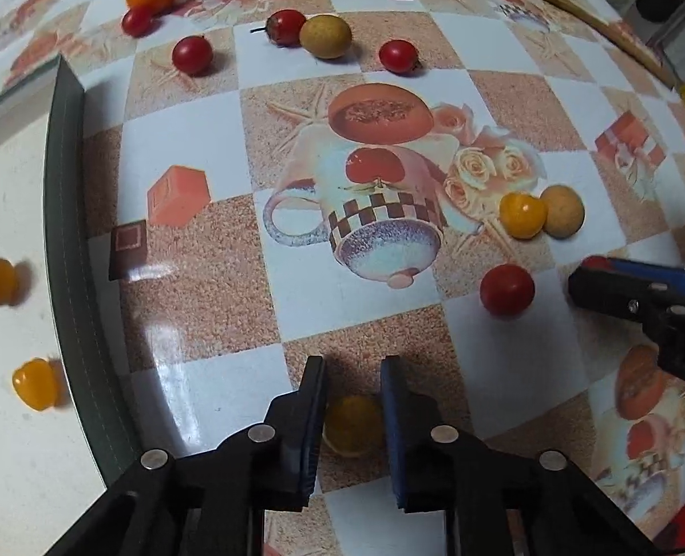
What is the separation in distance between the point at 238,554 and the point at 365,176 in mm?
142

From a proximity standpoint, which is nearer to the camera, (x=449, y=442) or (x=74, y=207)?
(x=449, y=442)

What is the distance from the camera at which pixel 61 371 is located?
113mm

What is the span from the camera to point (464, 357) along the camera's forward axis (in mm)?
135

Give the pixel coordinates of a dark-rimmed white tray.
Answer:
(64,228)

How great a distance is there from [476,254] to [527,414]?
0.075 metres

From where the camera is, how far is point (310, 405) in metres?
0.090

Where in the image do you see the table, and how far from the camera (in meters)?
(533, 113), 0.172 meters

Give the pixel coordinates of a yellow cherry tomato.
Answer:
[353,425]

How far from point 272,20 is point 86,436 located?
0.673 ft

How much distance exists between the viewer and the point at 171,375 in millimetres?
123

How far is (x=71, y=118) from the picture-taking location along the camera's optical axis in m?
0.130

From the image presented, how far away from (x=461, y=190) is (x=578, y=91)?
15.2 cm

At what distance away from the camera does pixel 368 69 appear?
0.548 feet

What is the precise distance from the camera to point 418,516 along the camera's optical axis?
4.58 inches

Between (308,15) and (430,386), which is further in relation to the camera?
(308,15)

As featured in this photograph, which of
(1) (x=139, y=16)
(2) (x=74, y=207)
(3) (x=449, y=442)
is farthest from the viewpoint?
(1) (x=139, y=16)

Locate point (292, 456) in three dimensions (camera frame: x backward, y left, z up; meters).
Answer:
(-0.073, 0.012, -0.041)

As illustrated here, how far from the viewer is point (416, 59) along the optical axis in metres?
0.157

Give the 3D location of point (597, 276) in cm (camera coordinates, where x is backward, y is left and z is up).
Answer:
(-11.9, -10.6, 0.0)
